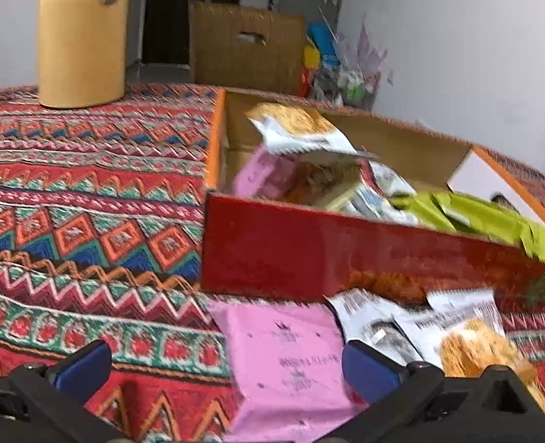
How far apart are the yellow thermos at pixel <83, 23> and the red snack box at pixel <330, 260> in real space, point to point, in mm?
450 millimetres
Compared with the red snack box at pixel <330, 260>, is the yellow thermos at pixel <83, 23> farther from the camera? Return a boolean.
true
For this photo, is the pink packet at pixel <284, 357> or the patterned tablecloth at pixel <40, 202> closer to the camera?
The pink packet is closer to the camera.
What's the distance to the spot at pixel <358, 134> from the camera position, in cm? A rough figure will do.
It's roughly 40 centimetres from the lens.
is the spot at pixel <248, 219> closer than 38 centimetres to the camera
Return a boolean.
true
